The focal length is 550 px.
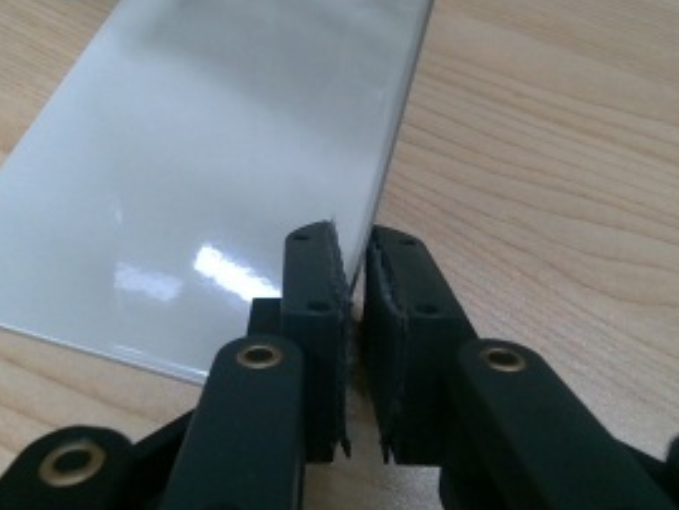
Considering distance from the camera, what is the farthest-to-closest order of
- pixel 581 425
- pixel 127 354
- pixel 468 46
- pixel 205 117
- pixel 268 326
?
pixel 468 46
pixel 205 117
pixel 127 354
pixel 268 326
pixel 581 425

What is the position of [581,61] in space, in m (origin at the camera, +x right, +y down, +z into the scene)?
(0.070, -0.056, 0.164)

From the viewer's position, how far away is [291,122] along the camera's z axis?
0.14m

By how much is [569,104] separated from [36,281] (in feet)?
0.46

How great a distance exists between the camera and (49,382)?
0.10 meters

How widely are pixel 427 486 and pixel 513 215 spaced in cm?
6.6

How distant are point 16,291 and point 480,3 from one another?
15.5 cm

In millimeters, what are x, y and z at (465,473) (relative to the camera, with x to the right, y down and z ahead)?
(16, 28, 70)

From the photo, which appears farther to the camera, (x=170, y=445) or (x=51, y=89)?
(x=51, y=89)

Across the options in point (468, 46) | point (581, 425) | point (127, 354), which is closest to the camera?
point (581, 425)

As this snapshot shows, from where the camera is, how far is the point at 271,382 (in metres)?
0.07

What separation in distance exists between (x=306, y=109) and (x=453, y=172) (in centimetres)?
4.1

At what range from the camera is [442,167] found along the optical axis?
138mm

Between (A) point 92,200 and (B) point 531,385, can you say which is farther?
(A) point 92,200

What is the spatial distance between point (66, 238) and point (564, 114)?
5.11 inches

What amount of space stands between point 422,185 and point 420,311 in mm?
63

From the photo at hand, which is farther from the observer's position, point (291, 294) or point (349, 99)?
point (349, 99)

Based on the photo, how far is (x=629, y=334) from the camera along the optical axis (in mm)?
119

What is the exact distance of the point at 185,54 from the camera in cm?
14.9

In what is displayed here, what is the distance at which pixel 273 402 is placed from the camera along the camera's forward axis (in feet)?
0.20

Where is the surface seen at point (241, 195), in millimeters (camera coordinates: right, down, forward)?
(-22, -13, 121)

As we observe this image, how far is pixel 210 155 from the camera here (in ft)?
0.43

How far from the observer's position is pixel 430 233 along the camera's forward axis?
5.00 inches
